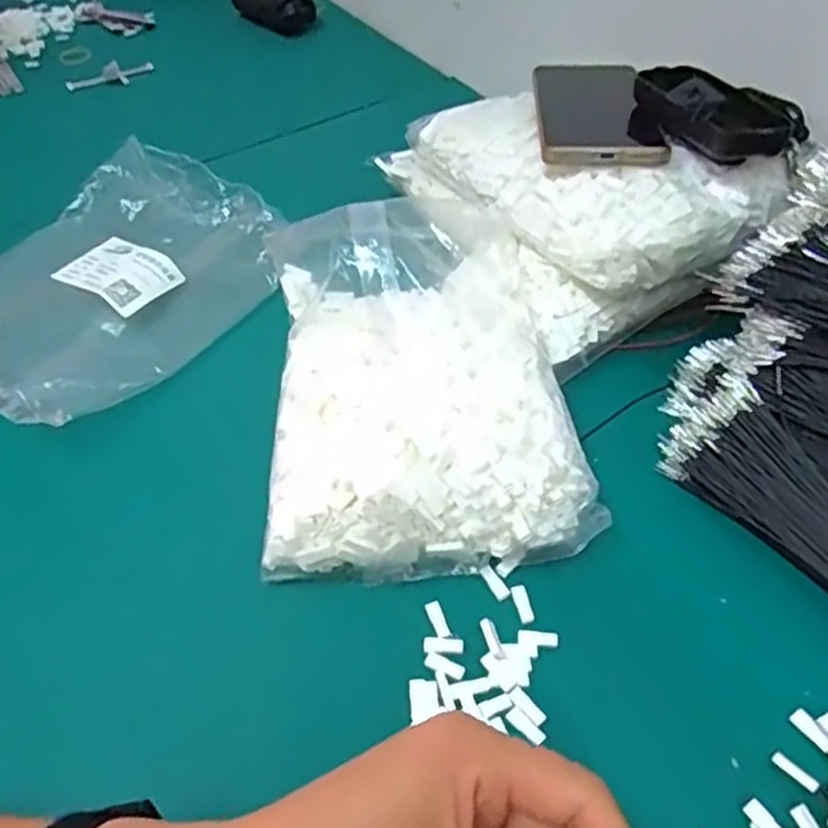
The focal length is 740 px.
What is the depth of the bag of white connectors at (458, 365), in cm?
42.7
